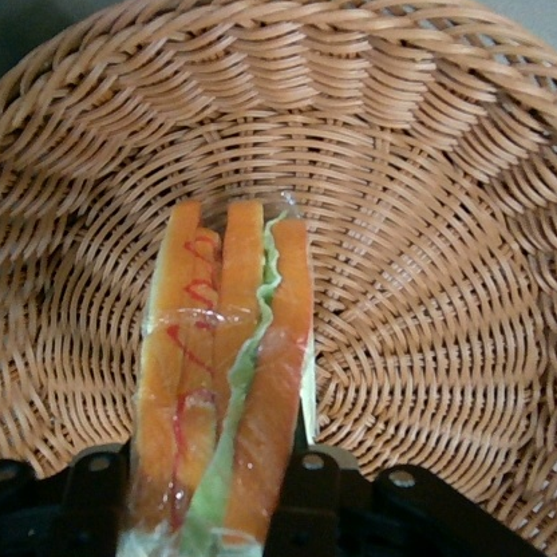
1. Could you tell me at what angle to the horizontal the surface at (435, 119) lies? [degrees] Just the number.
60
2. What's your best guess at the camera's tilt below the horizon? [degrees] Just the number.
73
